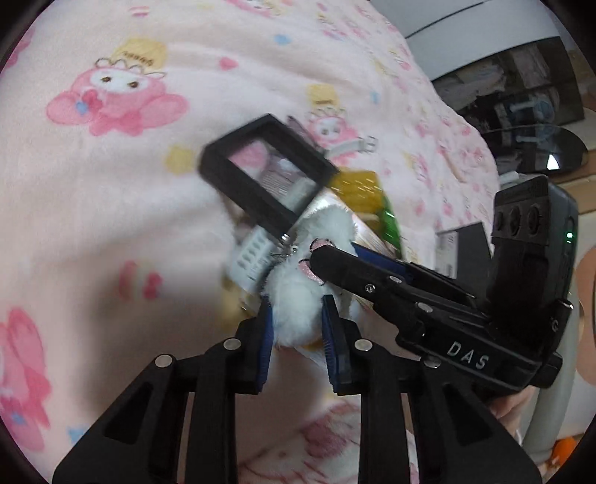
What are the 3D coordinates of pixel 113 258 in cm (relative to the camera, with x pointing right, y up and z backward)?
(-8.3, -0.7, -8.0)

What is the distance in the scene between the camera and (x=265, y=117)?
0.14m

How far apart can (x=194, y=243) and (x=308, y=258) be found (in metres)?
0.06

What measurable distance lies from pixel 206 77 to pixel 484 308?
0.24 metres

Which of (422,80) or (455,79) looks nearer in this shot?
(422,80)

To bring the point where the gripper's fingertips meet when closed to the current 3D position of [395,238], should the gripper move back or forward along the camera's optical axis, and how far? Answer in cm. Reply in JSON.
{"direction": "forward", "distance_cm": 6.3}

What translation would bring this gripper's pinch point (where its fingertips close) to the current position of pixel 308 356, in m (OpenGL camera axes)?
(0.008, -0.039, -0.006)

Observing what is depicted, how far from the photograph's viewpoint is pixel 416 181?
319 mm

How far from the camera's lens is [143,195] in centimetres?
9.3

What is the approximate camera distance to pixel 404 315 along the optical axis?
0.247 feet

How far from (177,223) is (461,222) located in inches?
23.88

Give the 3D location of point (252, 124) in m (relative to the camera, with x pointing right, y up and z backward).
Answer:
(-0.028, 0.076, -0.131)

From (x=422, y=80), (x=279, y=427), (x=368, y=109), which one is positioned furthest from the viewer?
(x=422, y=80)

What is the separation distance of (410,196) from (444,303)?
0.25 m

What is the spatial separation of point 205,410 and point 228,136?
0.13 m

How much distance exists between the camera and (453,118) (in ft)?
2.41

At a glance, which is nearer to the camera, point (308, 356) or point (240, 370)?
point (240, 370)

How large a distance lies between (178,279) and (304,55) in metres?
0.23

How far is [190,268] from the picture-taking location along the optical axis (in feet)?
0.36

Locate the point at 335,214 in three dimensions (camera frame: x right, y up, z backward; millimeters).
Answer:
(26, 19, -148)

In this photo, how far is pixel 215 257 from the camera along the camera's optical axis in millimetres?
119

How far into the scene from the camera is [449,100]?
4.060 ft

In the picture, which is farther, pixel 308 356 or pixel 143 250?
pixel 308 356

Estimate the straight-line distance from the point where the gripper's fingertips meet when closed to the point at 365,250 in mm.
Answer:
61

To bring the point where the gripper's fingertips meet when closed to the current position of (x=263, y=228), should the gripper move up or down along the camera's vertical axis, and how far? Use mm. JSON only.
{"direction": "up", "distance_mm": 43}

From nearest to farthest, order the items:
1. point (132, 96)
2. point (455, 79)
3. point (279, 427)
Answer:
point (132, 96)
point (279, 427)
point (455, 79)

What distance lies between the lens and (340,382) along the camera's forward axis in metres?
0.06
